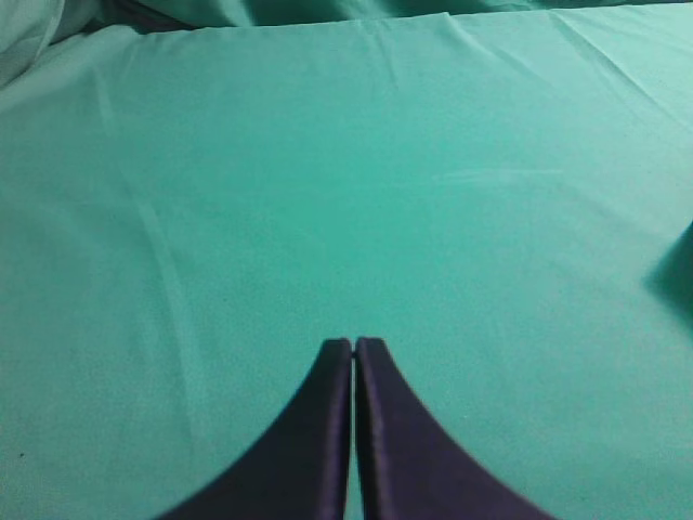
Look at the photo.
(1) Which of the two, point (178, 316) or point (637, 480), is further from the camera?
Solution: Point (178, 316)
(2) Which of the two, point (562, 323) or point (219, 449), is further from the camera?
Solution: Point (562, 323)
(3) Which of the two, point (652, 120) or point (487, 459), is further from the camera?
Solution: Point (652, 120)
(4) What's the distance to point (371, 148) from the camera position?
Solution: Roughly 0.414 meters
(5) How much is the distance from point (562, 323) to point (487, 459)?
Solution: Roughly 0.093 meters
